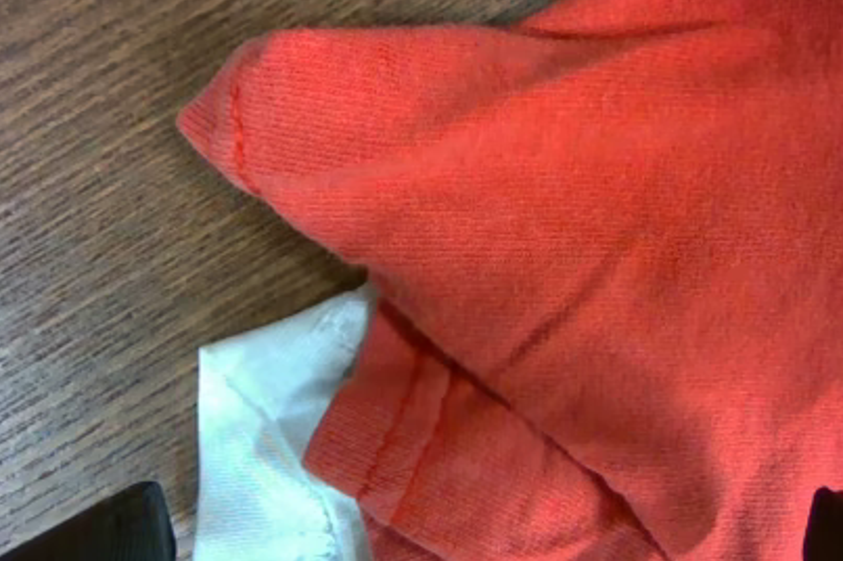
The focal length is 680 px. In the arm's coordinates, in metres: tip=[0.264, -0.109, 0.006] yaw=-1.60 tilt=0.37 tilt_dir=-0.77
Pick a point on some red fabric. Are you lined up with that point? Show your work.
Red fabric: pixel (749, 208)
Spot straight below the gripper: (487, 486)
Offset right in the image: about 0.043 m
Offset up in the image: about 0.042 m
Image right, in the arm's axes = (cos(yaw), sin(yaw)) = (cos(-1.60), sin(-1.60)) = (-0.029, -1.000)
Image up, in the arm's axes = (-sin(yaw), cos(yaw)) = (1.000, -0.029)
Move = offset right * image right + offset up * image up = 0.043 * (-0.029, -1.000) + 0.042 * (1.000, -0.029) = (0.041, -0.044) m
Target = tip + move = (0.264, -0.109) + (0.041, -0.044) = (0.305, -0.153) m
Length of the move = sqrt(0.041^2 + (-0.044)^2) = 0.060 m
Lined up (within 0.02 m)? 0.060 >= 0.02, so no
